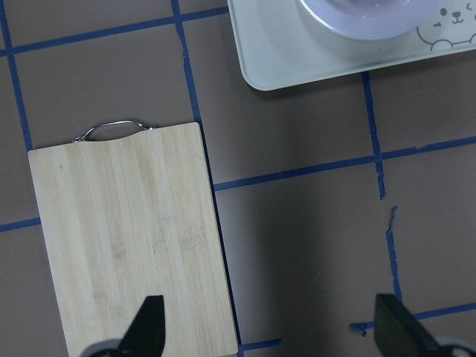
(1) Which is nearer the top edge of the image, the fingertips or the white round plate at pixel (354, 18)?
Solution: The white round plate at pixel (354, 18).
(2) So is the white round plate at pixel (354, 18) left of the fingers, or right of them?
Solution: Right.
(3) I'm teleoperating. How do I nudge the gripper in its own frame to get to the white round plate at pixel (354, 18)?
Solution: Right: 0.141 m, up: 0.241 m, forward: 0.341 m.
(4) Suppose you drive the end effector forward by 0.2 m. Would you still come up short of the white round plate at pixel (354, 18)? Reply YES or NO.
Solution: YES.
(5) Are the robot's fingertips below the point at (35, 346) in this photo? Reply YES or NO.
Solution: NO.
